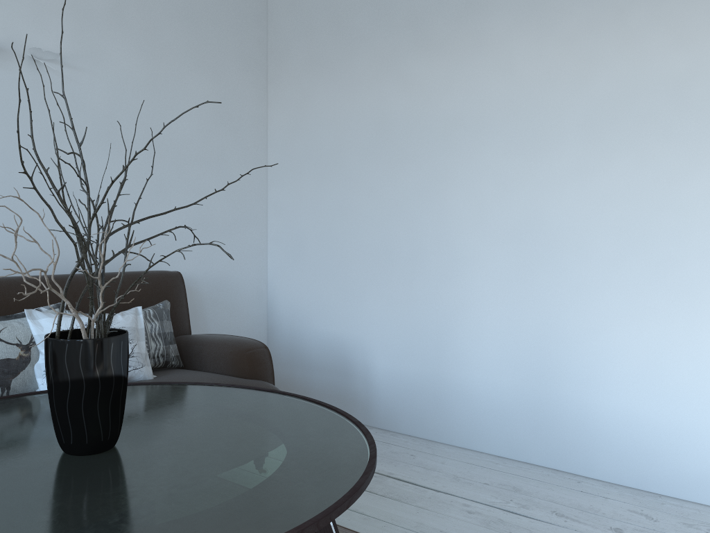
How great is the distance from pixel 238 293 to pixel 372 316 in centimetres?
81

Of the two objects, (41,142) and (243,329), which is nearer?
(41,142)

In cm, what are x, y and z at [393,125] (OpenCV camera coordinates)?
(19, -77, 309)

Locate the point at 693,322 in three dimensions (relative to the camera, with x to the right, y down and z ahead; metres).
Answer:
(1.28, 0.17, 2.33)

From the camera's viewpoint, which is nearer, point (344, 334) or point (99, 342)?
point (99, 342)

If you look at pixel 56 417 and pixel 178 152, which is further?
pixel 178 152

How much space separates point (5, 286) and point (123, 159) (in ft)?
2.85

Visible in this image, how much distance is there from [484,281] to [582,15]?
1.18 meters

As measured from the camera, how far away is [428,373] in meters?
3.03

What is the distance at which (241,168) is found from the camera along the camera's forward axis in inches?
137

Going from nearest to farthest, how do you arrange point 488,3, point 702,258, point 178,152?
point 702,258
point 488,3
point 178,152

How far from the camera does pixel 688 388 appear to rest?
235 cm

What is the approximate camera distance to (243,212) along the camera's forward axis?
3.50 m

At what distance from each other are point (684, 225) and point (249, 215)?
222 cm

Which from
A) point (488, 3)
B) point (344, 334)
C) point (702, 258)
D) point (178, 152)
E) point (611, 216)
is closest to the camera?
point (702, 258)

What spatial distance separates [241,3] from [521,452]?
2765 millimetres

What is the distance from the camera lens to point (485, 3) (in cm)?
277

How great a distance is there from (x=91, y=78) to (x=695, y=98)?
2.49m

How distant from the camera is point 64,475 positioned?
4.18ft

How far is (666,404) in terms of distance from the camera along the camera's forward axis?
2.40 meters

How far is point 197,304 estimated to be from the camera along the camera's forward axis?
326 cm

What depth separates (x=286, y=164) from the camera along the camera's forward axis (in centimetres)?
354

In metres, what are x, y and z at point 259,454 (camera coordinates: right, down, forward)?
(-0.22, 0.40, 1.41)
